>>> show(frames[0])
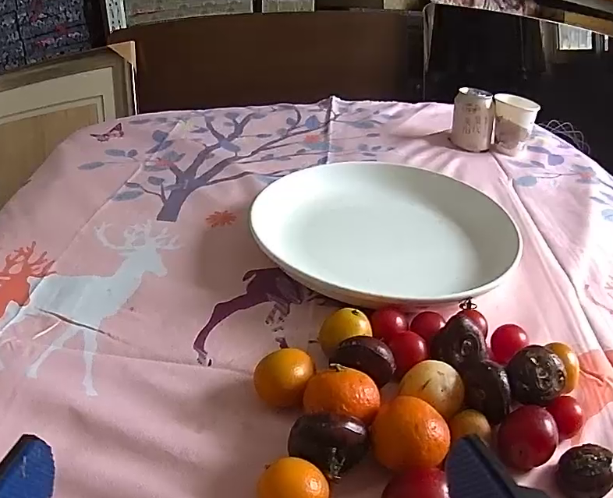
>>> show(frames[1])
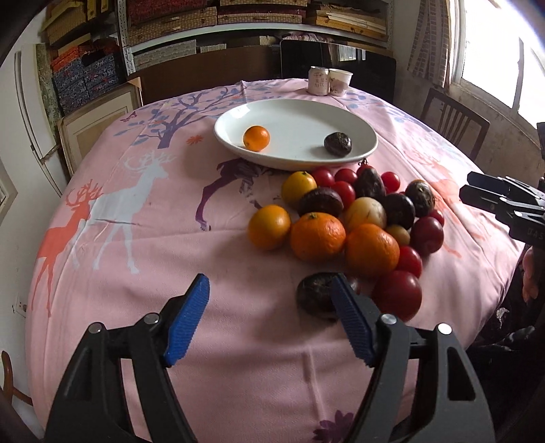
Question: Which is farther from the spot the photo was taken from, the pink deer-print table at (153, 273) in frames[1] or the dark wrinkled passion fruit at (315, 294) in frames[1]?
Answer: The pink deer-print table

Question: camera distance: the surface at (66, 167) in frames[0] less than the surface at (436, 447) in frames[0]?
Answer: No

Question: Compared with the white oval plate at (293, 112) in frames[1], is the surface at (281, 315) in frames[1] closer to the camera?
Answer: Yes

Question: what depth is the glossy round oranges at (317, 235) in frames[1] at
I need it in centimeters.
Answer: 15.3 cm

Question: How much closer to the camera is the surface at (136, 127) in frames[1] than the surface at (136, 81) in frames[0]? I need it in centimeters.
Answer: 93.1 cm

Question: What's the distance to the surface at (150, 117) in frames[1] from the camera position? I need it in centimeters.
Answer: 46.4 cm

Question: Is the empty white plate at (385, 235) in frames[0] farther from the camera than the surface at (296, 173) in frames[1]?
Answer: Yes

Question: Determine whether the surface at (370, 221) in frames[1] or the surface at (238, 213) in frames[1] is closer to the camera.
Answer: The surface at (370, 221) in frames[1]

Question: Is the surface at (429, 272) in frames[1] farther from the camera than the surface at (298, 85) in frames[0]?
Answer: No

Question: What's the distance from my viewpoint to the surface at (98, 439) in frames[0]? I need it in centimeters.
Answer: 26.3 cm

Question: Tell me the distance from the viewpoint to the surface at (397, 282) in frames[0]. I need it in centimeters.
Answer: 41.2 cm

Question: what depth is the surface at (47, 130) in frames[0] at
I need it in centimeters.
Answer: 131.1 cm

